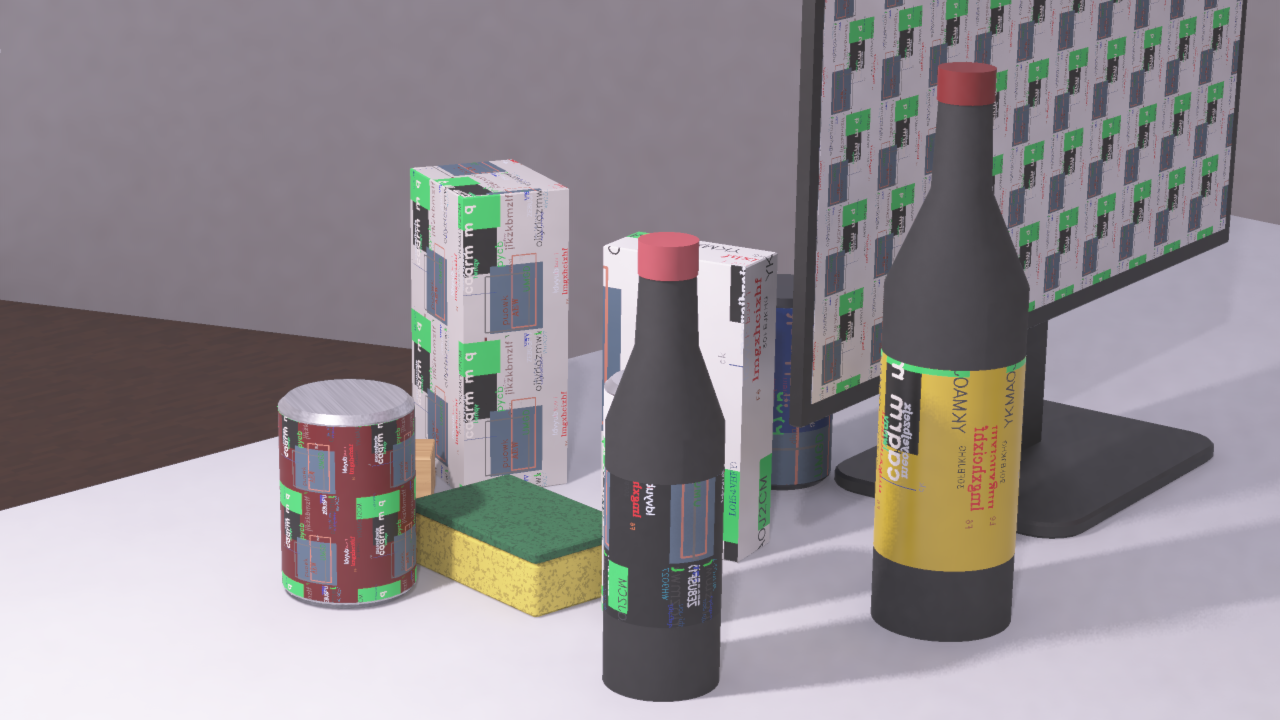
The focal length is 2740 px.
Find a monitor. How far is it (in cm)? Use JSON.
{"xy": [1067, 191], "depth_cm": 169.5}
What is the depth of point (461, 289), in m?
1.625
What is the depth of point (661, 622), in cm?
136.1
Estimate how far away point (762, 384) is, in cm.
155.3
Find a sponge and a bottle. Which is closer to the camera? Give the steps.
Sponge: at (513, 543), depth ≈ 148.1 cm
Bottle: at (664, 493), depth ≈ 134.2 cm
Depths: 134.2 < 148.1
Closer: bottle
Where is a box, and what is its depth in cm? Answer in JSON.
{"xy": [490, 320], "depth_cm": 163.6}
